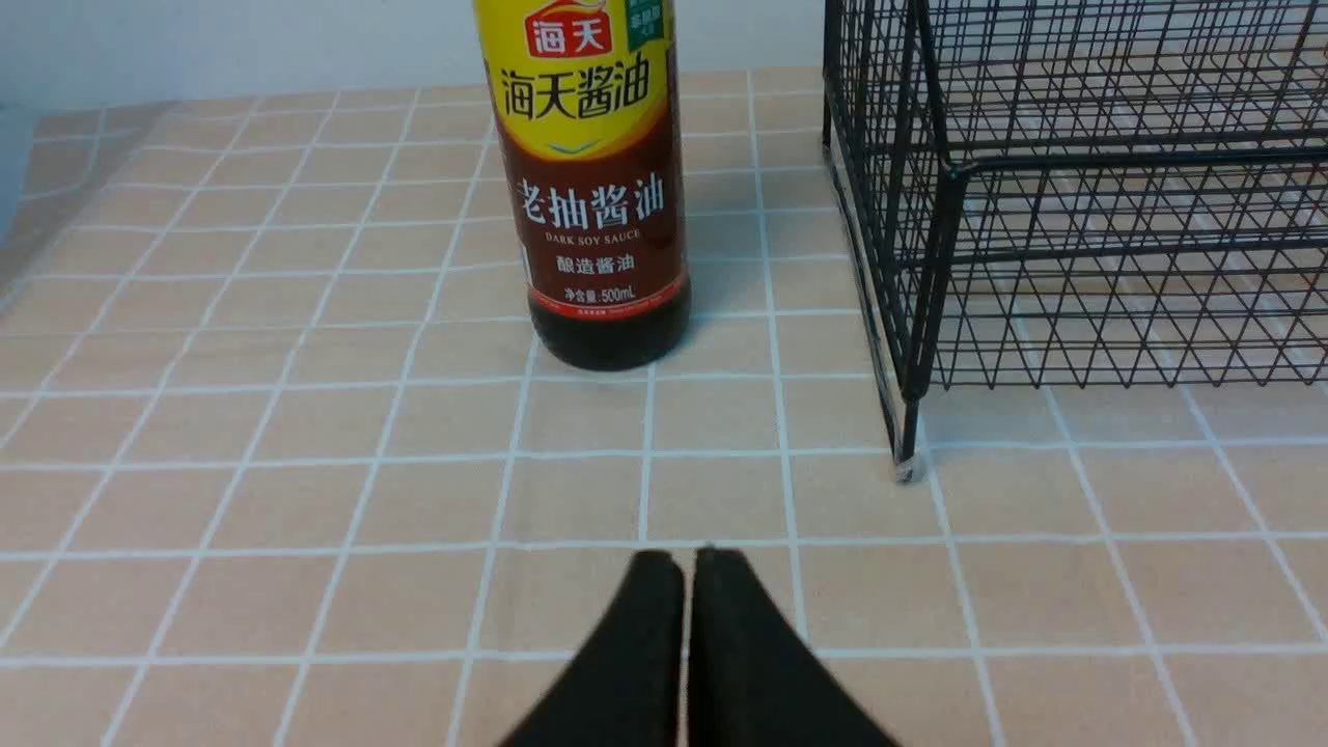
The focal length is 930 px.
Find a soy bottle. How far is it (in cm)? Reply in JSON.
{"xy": [607, 188], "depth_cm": 31.5}
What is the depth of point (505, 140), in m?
0.317
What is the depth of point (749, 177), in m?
0.472
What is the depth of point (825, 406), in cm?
34.9
